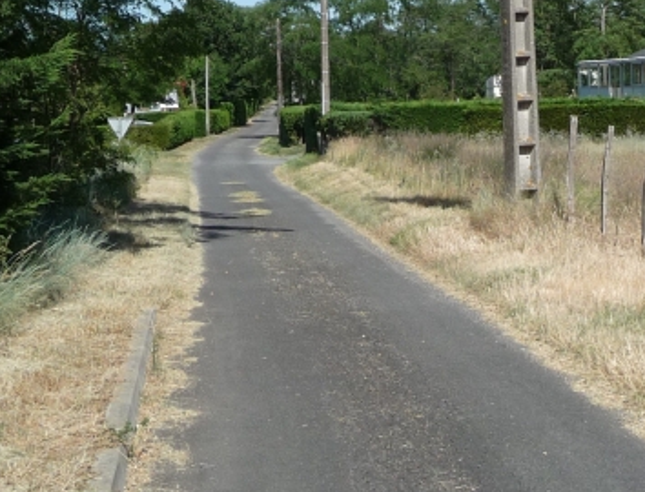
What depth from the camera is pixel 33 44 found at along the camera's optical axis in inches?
473

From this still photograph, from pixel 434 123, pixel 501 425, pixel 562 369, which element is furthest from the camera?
pixel 434 123

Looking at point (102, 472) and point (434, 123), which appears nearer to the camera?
point (102, 472)

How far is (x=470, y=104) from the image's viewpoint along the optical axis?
52695mm

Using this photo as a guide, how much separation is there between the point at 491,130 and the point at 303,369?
37.5 meters

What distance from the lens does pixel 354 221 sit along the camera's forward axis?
21.8 m

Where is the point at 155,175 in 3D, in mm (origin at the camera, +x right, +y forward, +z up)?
(-4940, 36939, 2100)

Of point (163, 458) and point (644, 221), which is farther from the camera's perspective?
point (644, 221)

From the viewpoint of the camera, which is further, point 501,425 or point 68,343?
point 68,343

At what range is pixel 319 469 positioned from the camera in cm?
686

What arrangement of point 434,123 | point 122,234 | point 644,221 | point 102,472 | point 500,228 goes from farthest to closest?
point 434,123 → point 122,234 → point 500,228 → point 644,221 → point 102,472

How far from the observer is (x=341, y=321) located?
1158 cm

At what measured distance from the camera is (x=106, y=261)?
1506 centimetres

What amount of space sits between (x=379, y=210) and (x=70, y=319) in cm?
1115

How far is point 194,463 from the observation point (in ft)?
23.1

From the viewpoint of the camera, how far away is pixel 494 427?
7562 mm

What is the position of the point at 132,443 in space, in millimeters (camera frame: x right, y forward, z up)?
(-1076, 7189, -1116)

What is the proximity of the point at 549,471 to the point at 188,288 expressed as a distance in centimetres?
779

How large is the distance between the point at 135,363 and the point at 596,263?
202 inches

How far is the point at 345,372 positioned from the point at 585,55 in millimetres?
70737

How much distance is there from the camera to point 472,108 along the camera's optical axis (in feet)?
165

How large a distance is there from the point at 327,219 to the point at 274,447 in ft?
50.6

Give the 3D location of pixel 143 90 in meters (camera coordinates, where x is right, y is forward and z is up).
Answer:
(-2.71, 18.70, 2.36)
